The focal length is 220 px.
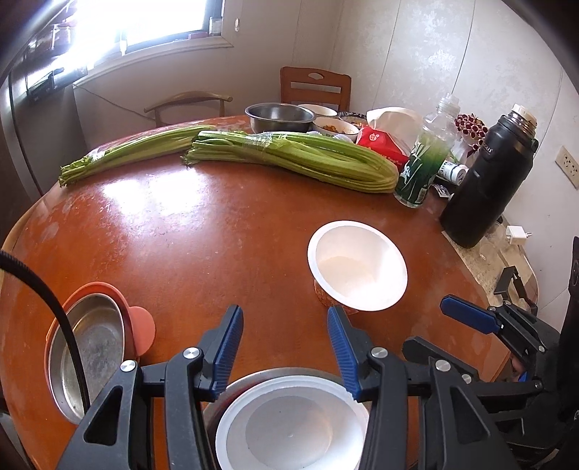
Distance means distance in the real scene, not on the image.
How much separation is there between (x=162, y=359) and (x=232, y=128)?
54.5 centimetres

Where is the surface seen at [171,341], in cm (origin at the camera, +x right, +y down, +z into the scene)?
(-11.7, 8.9, 18.9)

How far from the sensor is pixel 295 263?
0.877 feet

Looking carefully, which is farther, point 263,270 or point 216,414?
point 263,270

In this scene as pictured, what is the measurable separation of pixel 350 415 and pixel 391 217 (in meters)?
0.315

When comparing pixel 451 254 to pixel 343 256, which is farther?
pixel 451 254

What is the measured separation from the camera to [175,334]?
0.638ft

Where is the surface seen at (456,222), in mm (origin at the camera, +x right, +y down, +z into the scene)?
(312, -56, 323)

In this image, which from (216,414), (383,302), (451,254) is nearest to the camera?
(216,414)

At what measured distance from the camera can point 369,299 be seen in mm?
240

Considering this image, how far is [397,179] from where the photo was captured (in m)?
0.350

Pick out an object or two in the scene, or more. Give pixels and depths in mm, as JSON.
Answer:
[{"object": "shallow steel basin", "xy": [240, 385], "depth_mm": 139}, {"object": "orange silicone holder", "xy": [142, 330], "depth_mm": 157}]

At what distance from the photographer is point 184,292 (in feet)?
0.736

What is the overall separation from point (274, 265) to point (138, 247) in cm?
18.6

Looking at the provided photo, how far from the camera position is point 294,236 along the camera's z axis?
0.961 ft

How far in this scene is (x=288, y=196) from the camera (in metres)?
0.344

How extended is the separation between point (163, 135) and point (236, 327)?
0.452 metres

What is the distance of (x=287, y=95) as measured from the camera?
0.920 meters
